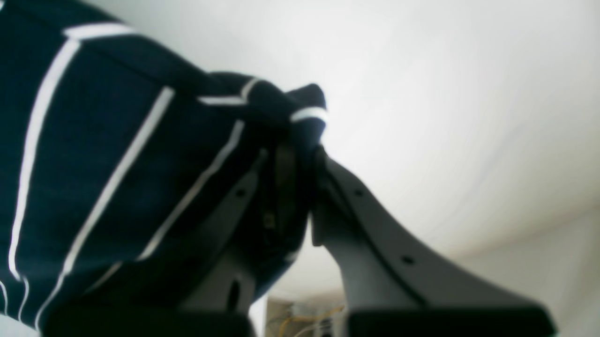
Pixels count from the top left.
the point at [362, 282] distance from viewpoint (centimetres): 7.1
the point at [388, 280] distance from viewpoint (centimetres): 5.5
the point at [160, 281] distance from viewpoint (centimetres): 5.2
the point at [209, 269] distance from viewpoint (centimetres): 5.6
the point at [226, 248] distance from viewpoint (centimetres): 6.3
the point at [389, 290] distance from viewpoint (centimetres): 5.6
